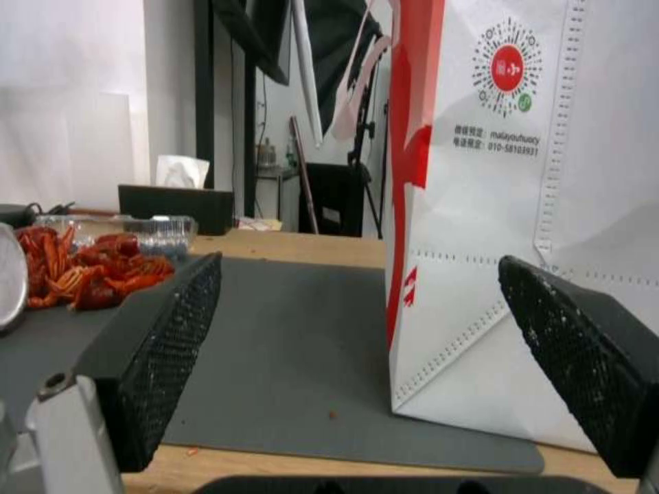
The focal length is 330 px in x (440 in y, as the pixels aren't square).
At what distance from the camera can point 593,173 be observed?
0.21 m

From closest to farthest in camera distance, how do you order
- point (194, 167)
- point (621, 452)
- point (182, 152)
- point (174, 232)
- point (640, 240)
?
point (621, 452) → point (640, 240) → point (174, 232) → point (194, 167) → point (182, 152)

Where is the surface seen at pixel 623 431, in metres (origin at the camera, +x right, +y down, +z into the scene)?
(0.065, 0.031, 0.071)

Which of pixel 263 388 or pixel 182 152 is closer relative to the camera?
pixel 263 388

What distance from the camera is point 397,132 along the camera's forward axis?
270 millimetres

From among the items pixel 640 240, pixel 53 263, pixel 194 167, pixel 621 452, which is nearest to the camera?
pixel 621 452

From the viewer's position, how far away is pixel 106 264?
408 mm

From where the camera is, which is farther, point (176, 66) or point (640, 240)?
point (176, 66)

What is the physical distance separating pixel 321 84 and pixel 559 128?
3.968 ft

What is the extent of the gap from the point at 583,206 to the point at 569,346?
17.2 cm

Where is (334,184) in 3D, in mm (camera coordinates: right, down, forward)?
(56, -369, 2681)

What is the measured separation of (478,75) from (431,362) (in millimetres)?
154

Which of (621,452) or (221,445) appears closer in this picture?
(621,452)

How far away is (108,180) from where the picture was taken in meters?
0.81

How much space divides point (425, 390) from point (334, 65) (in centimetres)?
127.5

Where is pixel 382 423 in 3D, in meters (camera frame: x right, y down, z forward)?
(0.043, 0.104, 0.256)

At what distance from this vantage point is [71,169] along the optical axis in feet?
2.74

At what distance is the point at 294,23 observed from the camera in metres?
1.24

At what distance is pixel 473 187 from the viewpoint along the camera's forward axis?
0.22 m

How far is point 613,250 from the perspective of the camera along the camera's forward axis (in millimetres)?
216

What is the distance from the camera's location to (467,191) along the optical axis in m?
0.23

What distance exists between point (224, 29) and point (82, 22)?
0.42m

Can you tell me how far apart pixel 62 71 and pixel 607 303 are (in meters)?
1.07
